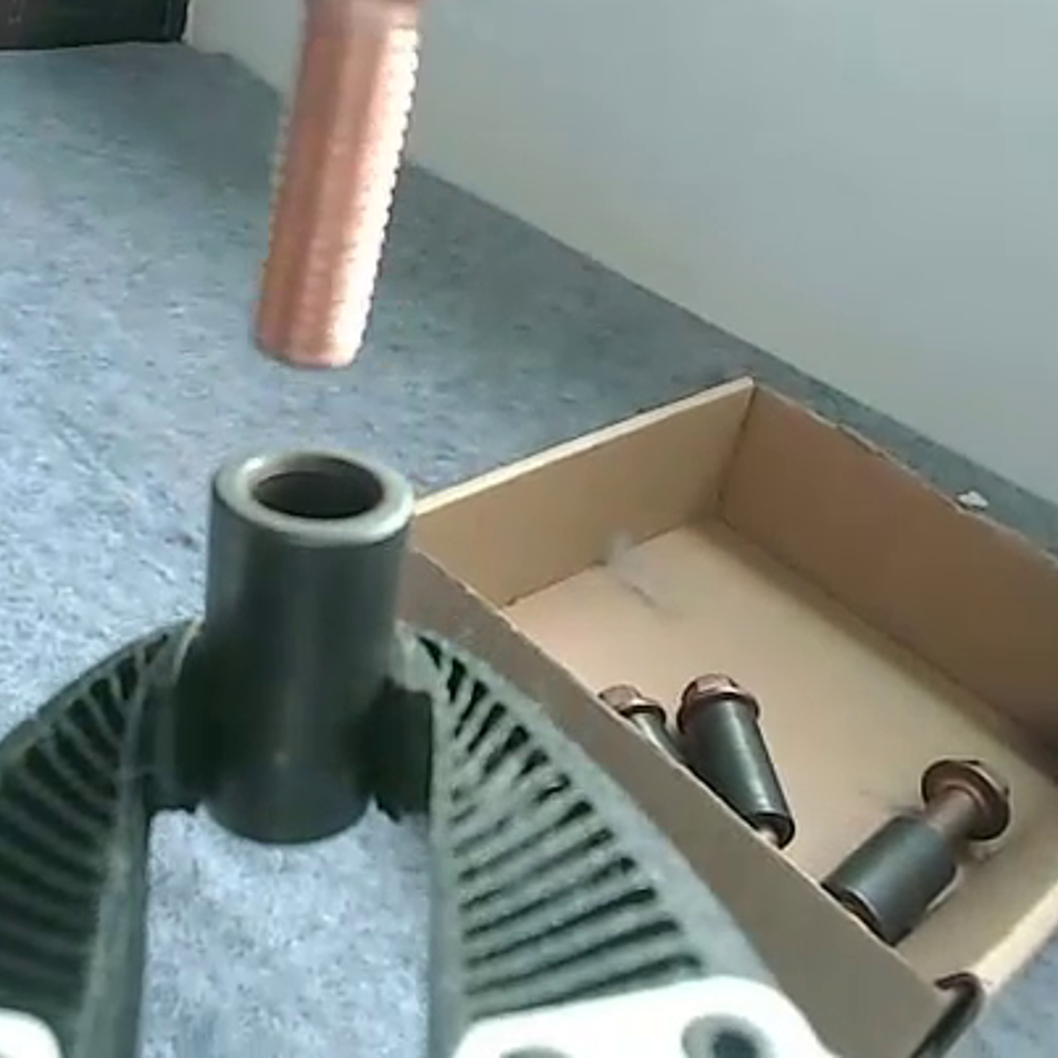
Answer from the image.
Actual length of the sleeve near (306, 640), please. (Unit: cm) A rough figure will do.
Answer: 4 centimetres
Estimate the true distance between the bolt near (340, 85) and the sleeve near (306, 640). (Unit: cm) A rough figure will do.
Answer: 5 centimetres
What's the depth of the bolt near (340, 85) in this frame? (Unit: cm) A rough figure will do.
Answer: 8 centimetres
